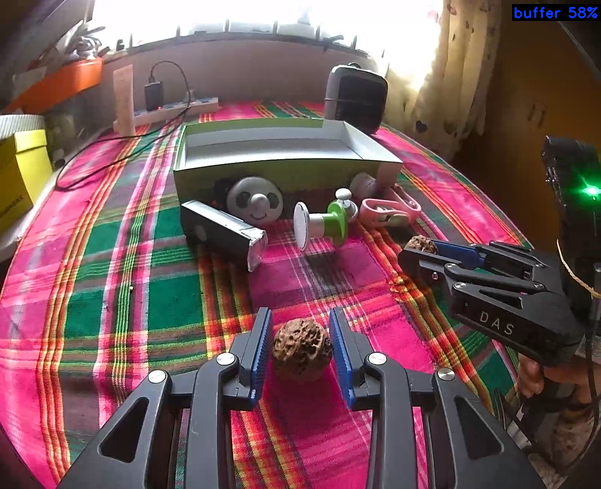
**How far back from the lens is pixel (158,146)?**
About 0.271 metres.

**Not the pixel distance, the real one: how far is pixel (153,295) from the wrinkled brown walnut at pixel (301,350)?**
About 0.100 metres.

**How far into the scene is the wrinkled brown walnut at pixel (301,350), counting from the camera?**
About 0.095 metres.

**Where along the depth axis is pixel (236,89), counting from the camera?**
About 0.512 metres.

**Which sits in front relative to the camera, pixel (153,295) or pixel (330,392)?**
Pixel (330,392).

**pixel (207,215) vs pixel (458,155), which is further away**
Pixel (458,155).

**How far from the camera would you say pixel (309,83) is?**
About 0.571 metres.

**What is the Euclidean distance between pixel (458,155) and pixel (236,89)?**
About 0.984 metres.

